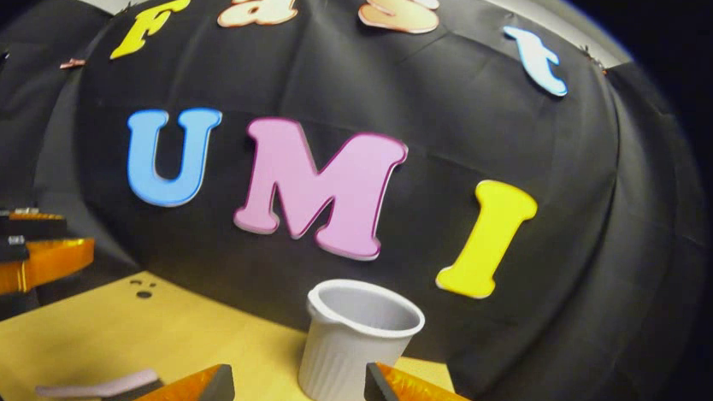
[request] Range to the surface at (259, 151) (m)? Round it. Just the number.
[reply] 0.60
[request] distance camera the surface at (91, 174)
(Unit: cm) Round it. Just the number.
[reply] 65
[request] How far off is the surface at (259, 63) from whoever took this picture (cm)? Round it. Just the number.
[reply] 58
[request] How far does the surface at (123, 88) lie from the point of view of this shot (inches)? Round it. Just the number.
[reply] 24
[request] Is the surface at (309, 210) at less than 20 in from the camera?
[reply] no
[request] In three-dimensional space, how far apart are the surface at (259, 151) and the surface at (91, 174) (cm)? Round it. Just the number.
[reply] 72
